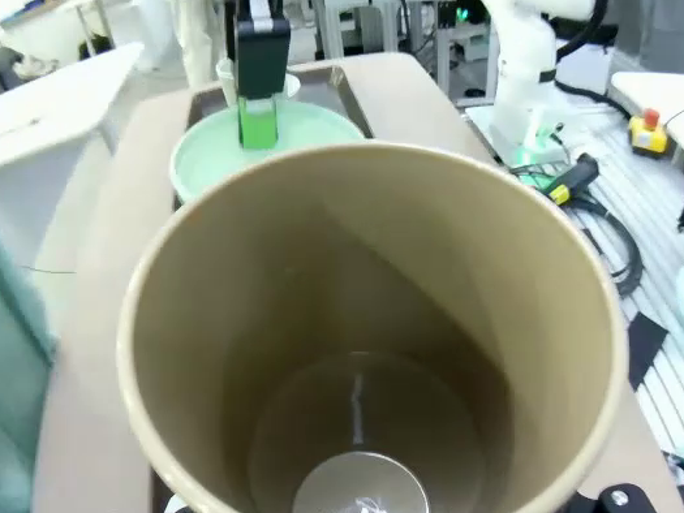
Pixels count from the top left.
Quick one: how much further out is pixel (338, 0) than the tan tumbler located at (368, 373)?
A) 2649 millimeters B) 3786 millimeters C) 1854 millimeters
C

Compute the depth of pixel (25, 113) in camera coordinates.
A) 106 millimeters B) 500 millimeters C) 231 millimeters D) 1085 millimeters
D

depth from camera for pixel (620, 292)
A) 1335 millimeters B) 619 millimeters
B

Estimate how far from the lens pixel (108, 266) is.
A) 383 millimeters B) 567 millimeters C) 258 millimeters D) 840 millimeters
B

